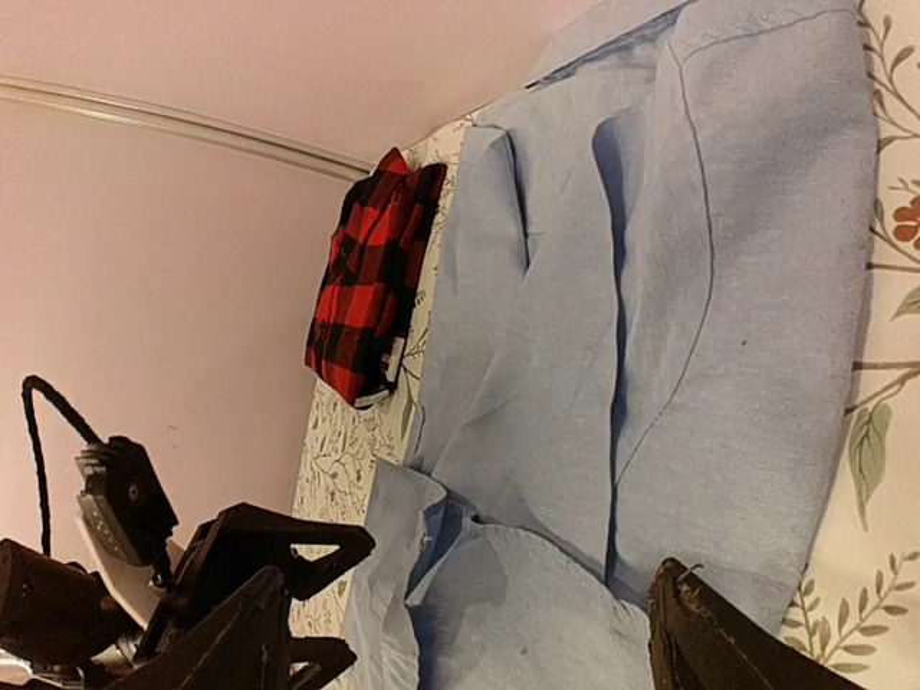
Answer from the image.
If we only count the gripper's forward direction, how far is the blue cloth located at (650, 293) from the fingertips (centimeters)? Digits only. 8.4
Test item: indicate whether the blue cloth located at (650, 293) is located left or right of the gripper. right
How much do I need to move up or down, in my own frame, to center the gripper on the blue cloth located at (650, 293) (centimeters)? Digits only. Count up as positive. 3.6
